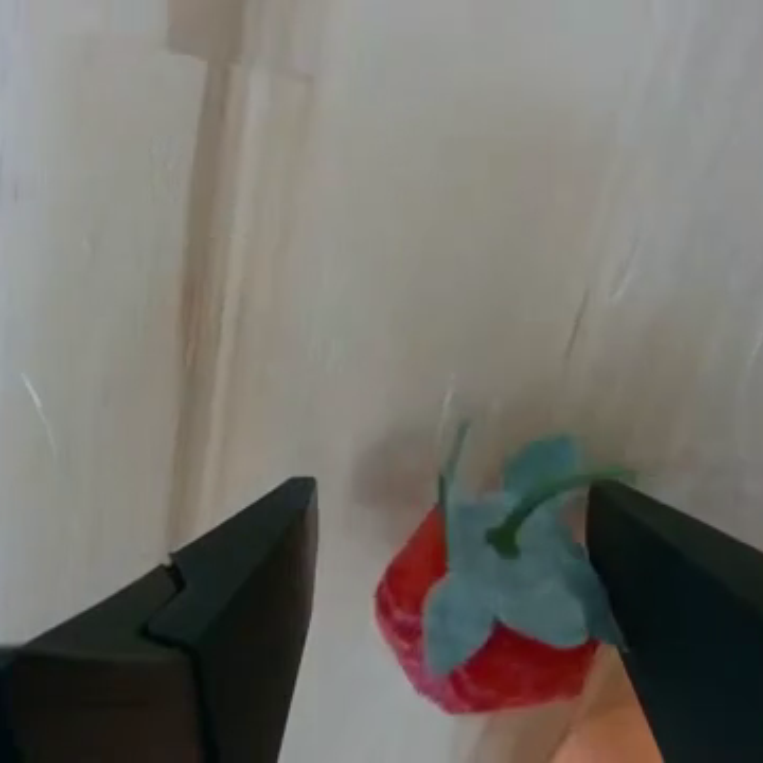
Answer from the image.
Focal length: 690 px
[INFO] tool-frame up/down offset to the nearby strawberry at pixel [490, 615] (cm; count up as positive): -0.9
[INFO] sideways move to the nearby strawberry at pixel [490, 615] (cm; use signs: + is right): 0.4
